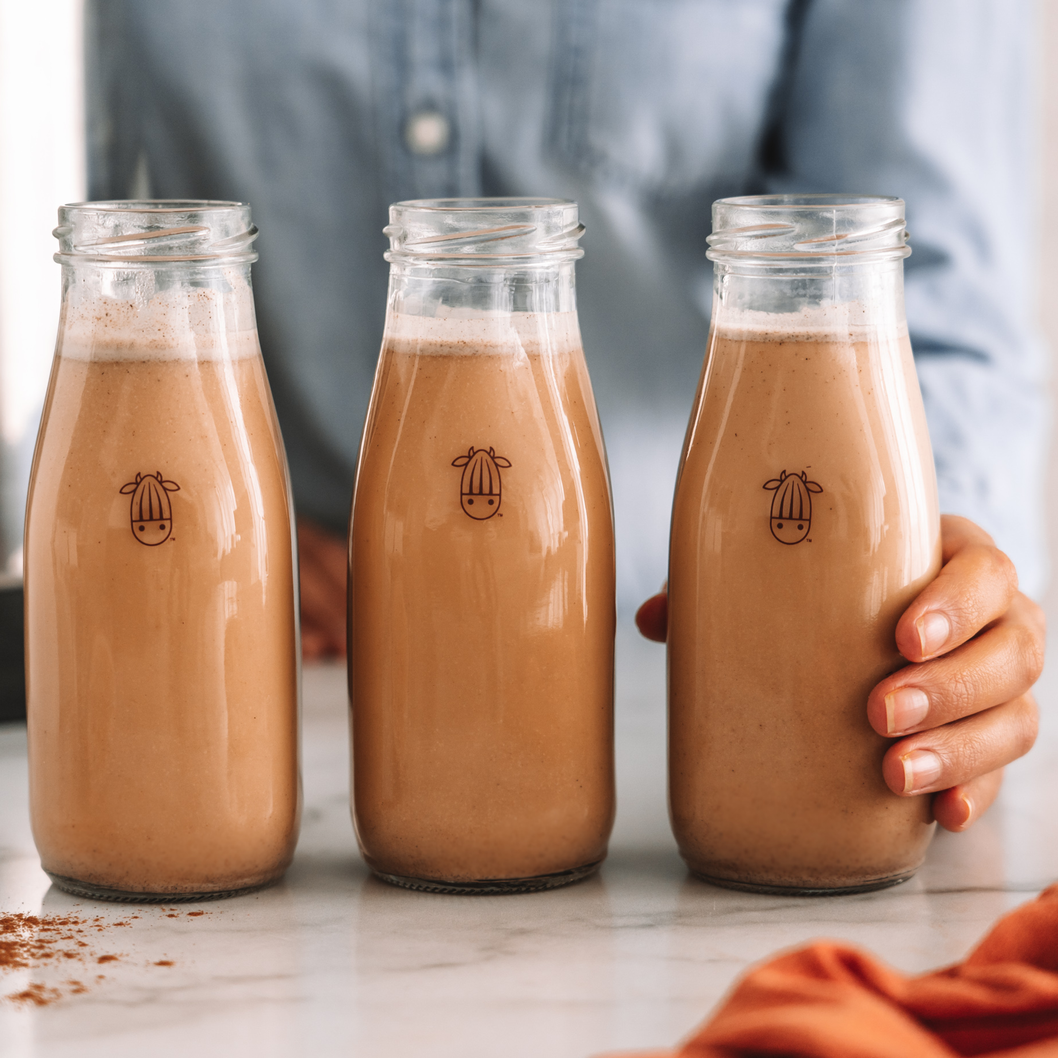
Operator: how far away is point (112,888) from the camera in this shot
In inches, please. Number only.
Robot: 20.8
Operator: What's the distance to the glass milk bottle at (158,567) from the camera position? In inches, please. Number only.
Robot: 20.2
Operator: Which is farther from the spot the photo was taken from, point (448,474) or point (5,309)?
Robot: point (5,309)
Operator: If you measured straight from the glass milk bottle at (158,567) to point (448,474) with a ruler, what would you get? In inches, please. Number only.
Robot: 2.9
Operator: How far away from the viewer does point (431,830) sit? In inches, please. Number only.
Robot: 20.9
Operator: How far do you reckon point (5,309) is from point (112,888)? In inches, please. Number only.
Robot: 9.5
